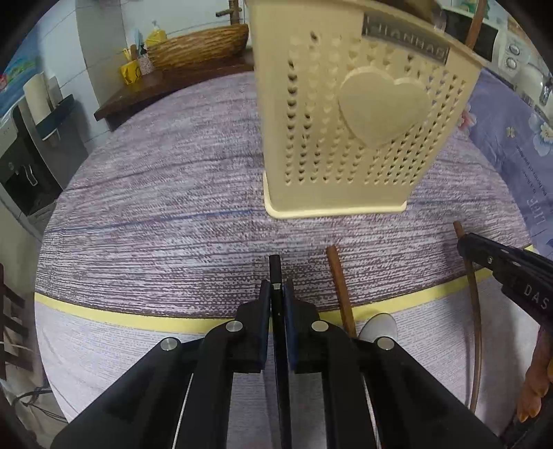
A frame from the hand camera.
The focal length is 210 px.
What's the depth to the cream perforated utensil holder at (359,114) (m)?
0.093 m

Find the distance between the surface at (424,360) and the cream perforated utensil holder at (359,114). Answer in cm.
16.8 cm

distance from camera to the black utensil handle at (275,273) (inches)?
5.0 in

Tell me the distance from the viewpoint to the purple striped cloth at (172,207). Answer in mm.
179 mm

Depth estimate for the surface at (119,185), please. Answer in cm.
20.0 cm

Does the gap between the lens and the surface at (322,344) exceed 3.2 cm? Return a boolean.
true

